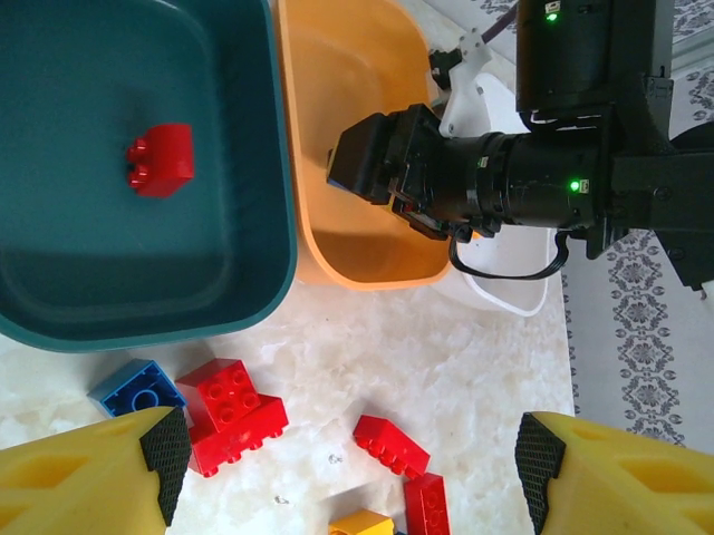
**Question:** Cropping away the half of the image without the part of the dark teal tub at x=107, y=268, which half would be kept, right or left?
**Answer:** Left.

**Question:** To bring the red lego at x=160, y=156 to the middle of the view, should the image content be dragged left or right?
**Answer:** Right.

**Question:** If the red lego at x=160, y=156 were slid straight up to the top edge of the photo, would it still be in the right half?
**Answer:** No.

